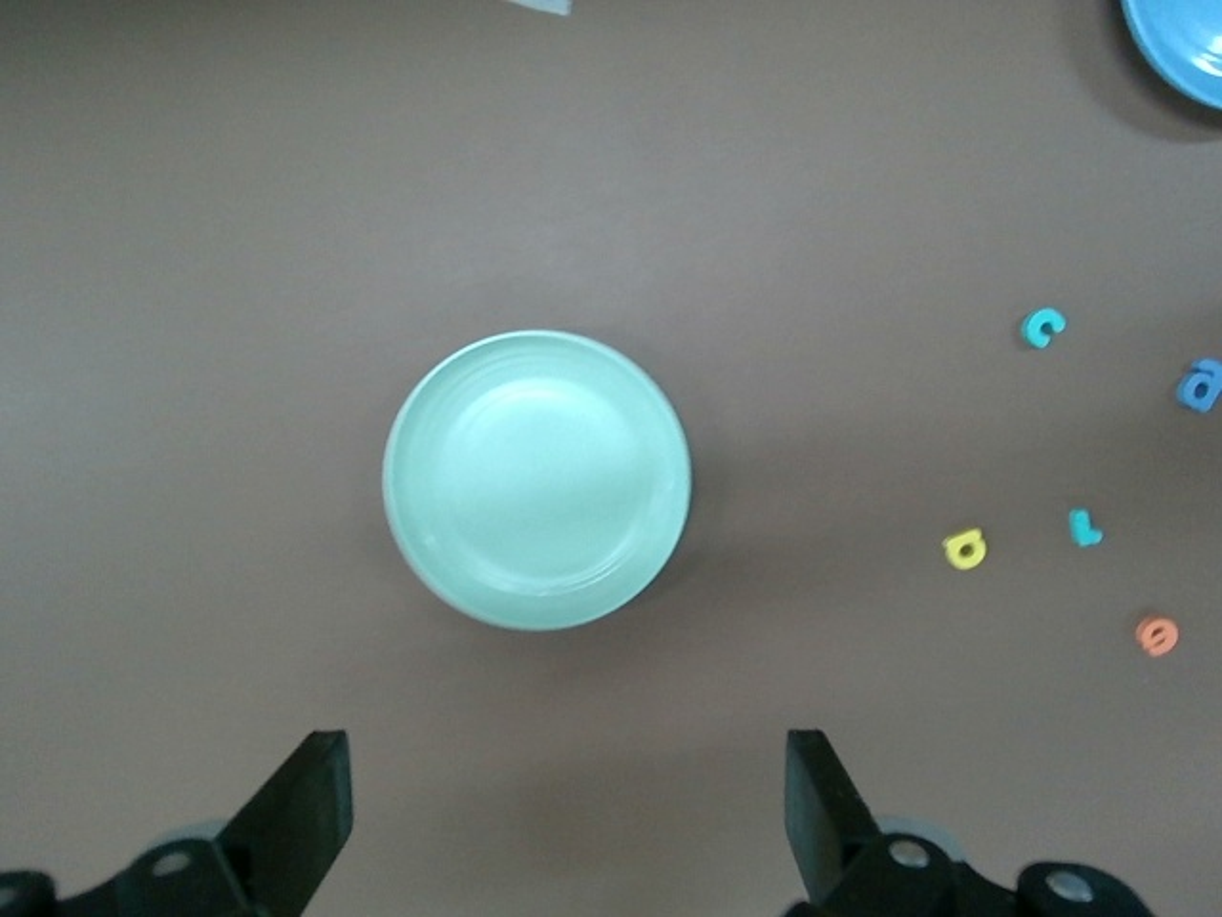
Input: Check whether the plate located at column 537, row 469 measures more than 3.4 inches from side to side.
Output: Yep
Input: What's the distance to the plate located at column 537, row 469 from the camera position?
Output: ~19.5 inches
